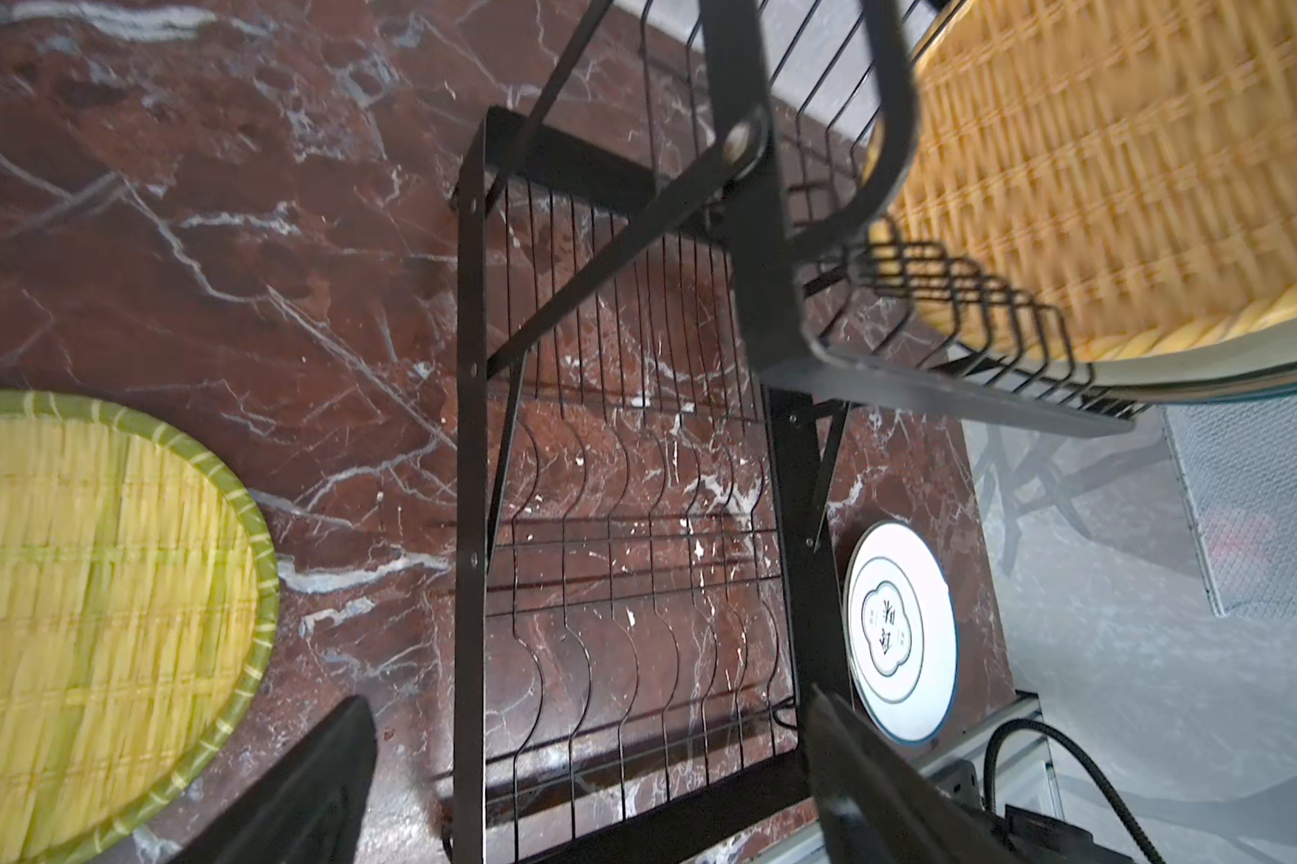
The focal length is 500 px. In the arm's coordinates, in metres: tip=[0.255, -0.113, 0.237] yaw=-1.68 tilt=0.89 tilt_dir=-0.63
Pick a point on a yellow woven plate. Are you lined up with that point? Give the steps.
Yellow woven plate: at (55, 614)
Where the gripper would land if lowered straight down: (383, 635)
Offset right in the picture ≈ -0.135 m
Offset up in the picture ≈ 0.013 m
Picture right, in the arm's axes = (cos(yaw), sin(yaw)) = (cos(-1.68), sin(-1.68)) = (-0.109, -0.994)
Picture up, in the arm's axes = (-sin(yaw), cos(yaw)) = (0.994, -0.109)
Move = offset right × picture right + offset up × picture up = -0.135 × (-0.109, -0.994) + 0.013 × (0.994, -0.109) = (0.028, 0.133) m
Goal = tip + move = (0.255, -0.113) + (0.028, 0.133) = (0.283, 0.020) m
Length of the move = √(0.028² + 0.133²) = 0.136 m
Lined up (within 0.02 m)? 0.136 ≥ 0.02, so no
